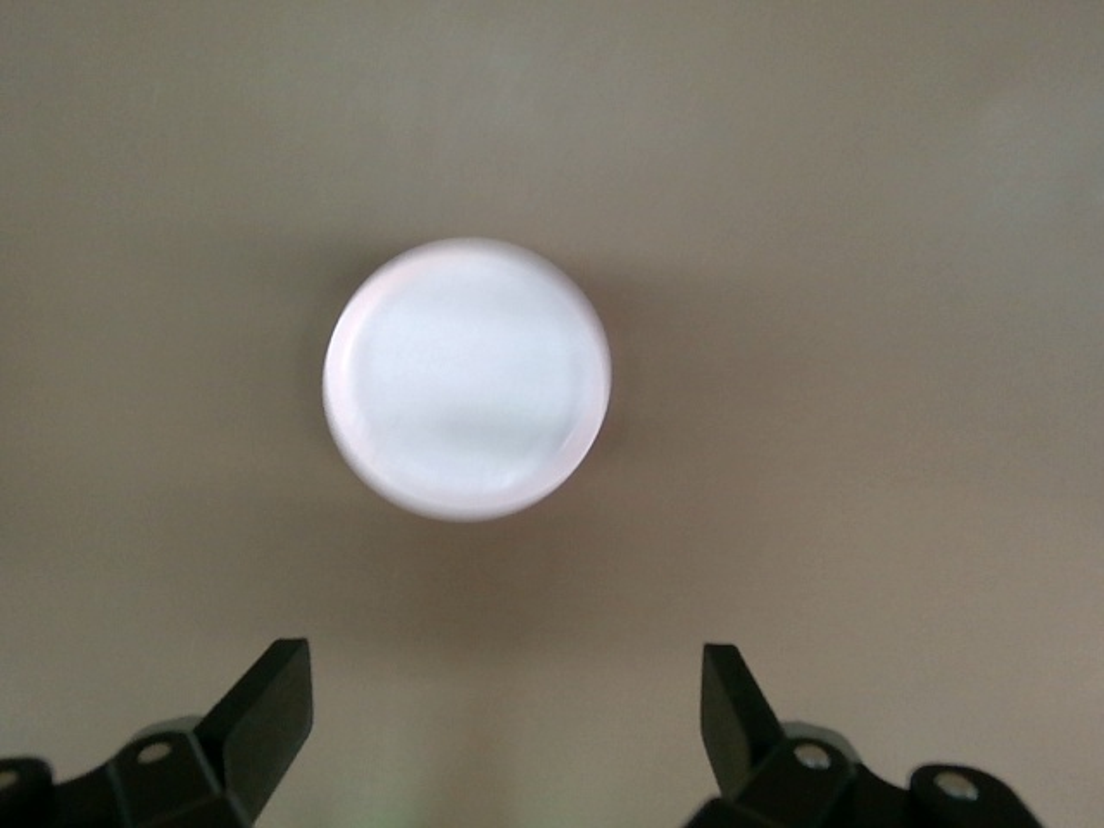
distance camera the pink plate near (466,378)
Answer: 17.8in
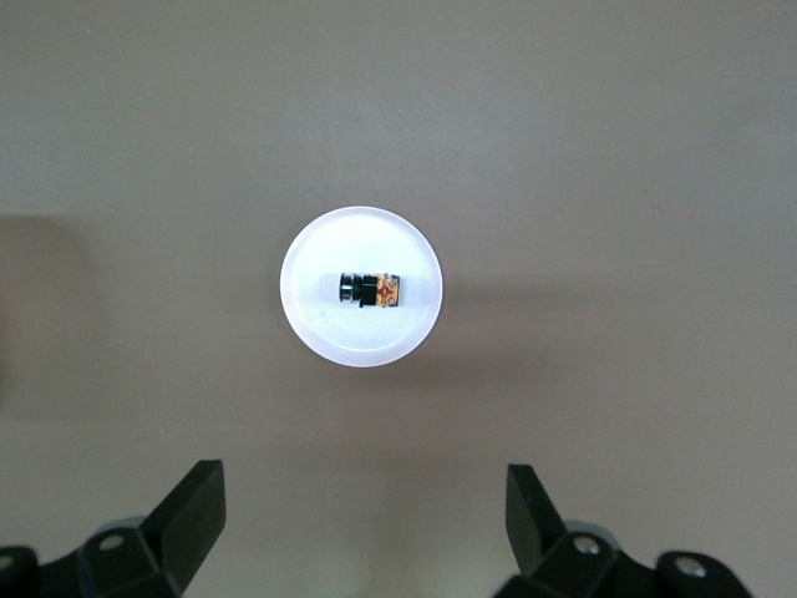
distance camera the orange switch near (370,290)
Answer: 21.1in
